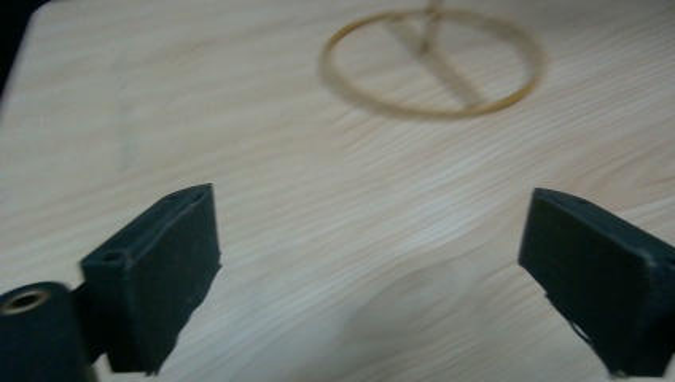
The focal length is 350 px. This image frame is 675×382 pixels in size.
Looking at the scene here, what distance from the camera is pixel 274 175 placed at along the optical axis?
0.188 meters

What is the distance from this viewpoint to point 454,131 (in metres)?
0.206

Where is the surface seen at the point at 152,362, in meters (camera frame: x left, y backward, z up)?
(0.035, -0.065, -0.033)

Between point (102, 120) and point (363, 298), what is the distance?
0.216 meters

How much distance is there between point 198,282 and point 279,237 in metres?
0.078

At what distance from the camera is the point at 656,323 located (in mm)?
60

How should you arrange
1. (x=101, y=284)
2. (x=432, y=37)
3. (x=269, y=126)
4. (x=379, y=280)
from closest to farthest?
(x=101, y=284) → (x=379, y=280) → (x=269, y=126) → (x=432, y=37)

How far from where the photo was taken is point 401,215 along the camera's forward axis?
16.5 centimetres

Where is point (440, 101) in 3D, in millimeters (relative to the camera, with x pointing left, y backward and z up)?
(-67, -226, 59)

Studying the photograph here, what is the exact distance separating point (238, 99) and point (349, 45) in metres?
0.107

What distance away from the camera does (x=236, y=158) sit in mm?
200

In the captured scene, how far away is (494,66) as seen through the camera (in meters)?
0.254

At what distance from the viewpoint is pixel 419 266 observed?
14.6 centimetres

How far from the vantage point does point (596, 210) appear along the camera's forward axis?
79mm

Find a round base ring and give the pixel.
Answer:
(433, 66)

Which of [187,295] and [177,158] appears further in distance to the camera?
[177,158]

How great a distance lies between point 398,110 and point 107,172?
0.584 feet

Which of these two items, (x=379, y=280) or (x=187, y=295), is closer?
(x=187, y=295)
